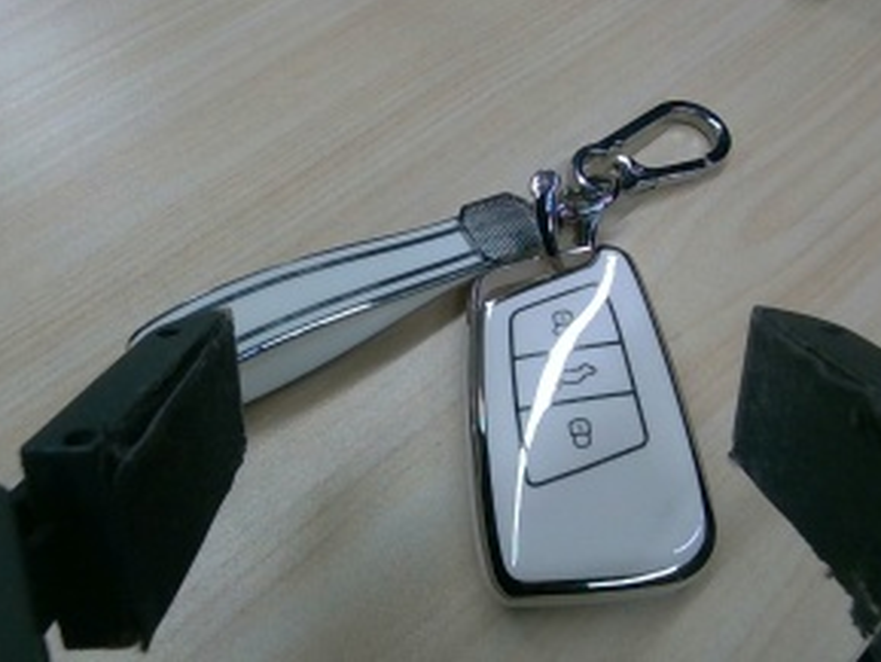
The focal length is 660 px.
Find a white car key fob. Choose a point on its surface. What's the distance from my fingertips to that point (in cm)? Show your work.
Where the fingertips would meet: at (495, 340), depth ≈ 11.4 cm
White car key fob: at (592, 510), depth ≈ 11.2 cm
Forward = object depth - fingertip depth = 11.2 - 11.4 = -0.2 cm
Right of the fingertips ≈ 1.7 cm
Down from the fingertips ≈ 2.9 cm
Straight-line distance = sqrt(forward^2 + right^2 + down^2) = sqrt((-0.2)^2 + 1.7^2 + 2.9^2) = 3.4 cm
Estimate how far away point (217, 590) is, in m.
0.12
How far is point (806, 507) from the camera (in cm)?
8.0
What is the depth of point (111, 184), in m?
0.16
